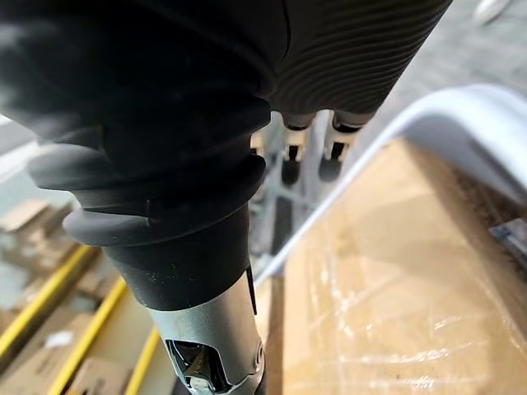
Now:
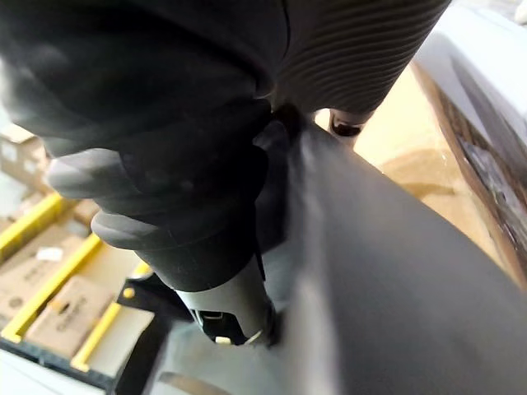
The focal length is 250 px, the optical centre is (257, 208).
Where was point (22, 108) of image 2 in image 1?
on the gripper
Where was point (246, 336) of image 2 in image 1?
on the gripper
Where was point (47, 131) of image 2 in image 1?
on the gripper
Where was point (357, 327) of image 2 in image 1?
out of view
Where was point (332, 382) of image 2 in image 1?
out of view
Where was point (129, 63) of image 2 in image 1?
on the gripper
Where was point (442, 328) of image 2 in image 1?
out of view
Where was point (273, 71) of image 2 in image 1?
on the gripper
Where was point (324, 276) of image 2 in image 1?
out of view
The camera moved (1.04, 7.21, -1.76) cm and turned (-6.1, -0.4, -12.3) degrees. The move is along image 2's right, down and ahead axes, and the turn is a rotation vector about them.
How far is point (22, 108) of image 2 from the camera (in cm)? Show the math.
Match in image 1: it moves with the camera, so can't triangulate
Depth ≈ 4.3 cm
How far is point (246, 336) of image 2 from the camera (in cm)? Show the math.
Match in image 1: it moves with the camera, so can't triangulate
Depth ≈ 8.9 cm
